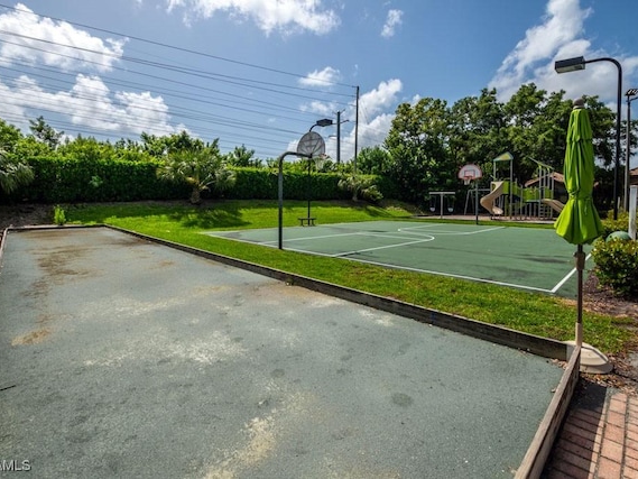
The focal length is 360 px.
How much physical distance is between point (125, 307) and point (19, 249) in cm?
752

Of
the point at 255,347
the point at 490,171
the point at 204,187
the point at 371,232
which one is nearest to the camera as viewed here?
the point at 255,347

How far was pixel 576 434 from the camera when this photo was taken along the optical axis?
2469 millimetres

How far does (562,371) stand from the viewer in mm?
3265

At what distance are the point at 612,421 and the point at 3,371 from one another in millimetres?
4917

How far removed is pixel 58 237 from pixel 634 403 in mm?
15245

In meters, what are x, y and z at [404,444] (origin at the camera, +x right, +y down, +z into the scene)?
(0.54, 1.29, 2.28)

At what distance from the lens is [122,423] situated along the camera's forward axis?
95.8 inches

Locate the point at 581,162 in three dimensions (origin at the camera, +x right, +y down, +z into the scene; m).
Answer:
(2.35, -0.69, 3.27)

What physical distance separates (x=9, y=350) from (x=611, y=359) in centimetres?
590

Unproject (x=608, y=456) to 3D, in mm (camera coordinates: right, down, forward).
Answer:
(1783, 1335, 2255)

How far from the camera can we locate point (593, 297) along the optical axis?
560 centimetres

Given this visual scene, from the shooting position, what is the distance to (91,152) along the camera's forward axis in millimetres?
19415

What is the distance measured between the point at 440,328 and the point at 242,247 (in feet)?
22.9

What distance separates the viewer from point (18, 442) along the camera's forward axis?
223 centimetres

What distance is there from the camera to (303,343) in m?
3.84

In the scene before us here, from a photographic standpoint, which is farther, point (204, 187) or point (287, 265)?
point (204, 187)

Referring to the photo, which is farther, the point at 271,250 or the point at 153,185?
the point at 153,185

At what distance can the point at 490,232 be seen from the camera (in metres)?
16.1

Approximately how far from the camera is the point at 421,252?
10030 mm

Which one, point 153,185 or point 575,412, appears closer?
point 575,412

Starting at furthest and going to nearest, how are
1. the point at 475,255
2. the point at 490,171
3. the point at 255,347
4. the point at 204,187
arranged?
1. the point at 490,171
2. the point at 204,187
3. the point at 475,255
4. the point at 255,347

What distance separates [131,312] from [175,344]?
4.66 feet
